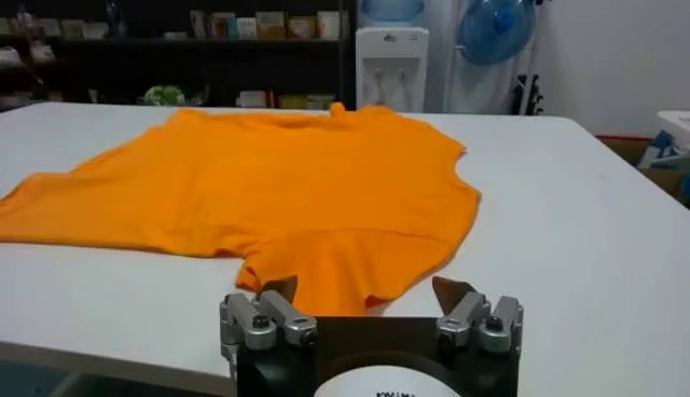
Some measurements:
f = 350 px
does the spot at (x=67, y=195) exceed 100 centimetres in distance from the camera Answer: No.
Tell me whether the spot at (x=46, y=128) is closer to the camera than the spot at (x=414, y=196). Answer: No.
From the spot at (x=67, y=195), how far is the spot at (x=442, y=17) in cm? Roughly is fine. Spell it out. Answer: One hundred seventy-three centimetres.
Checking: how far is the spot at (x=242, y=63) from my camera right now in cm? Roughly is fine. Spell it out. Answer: One hundred ninety-three centimetres.
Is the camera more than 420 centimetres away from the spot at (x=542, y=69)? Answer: No.
